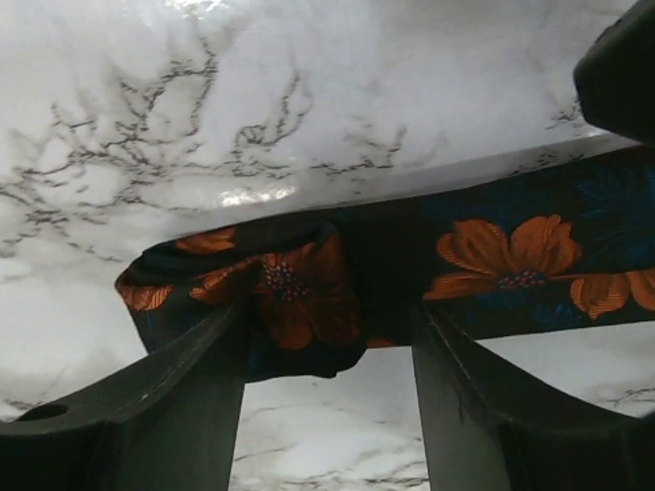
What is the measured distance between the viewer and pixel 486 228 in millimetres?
140

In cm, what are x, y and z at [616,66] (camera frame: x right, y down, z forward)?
(4.1, -2.5, 7.3)

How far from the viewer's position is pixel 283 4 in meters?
0.14

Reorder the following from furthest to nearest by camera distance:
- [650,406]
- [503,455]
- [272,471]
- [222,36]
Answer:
1. [272,471]
2. [650,406]
3. [222,36]
4. [503,455]

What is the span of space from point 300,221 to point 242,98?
0.04 meters

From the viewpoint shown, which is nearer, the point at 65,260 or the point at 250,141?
the point at 250,141

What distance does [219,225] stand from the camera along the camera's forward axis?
16.7 centimetres

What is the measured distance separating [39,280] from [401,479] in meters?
0.15

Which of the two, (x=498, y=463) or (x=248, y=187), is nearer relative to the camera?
(x=498, y=463)

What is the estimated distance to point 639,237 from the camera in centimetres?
13.5

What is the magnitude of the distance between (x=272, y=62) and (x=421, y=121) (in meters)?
0.04

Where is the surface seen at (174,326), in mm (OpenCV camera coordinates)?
(-42, 22, 147)

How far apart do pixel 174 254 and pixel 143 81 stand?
5.0 cm

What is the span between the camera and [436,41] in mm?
132

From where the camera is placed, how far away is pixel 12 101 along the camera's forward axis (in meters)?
0.16

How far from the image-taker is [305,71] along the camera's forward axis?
0.465ft

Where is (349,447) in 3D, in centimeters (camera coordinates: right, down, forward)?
(0.8, 7.6, 19.6)

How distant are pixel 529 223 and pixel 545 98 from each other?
0.106 feet

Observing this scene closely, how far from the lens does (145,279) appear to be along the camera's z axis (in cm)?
14.9

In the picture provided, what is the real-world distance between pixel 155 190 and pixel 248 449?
108mm

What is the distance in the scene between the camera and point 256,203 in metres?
0.16

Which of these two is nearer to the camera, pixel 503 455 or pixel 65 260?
pixel 503 455

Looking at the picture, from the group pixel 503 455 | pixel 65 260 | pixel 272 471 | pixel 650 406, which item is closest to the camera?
pixel 503 455
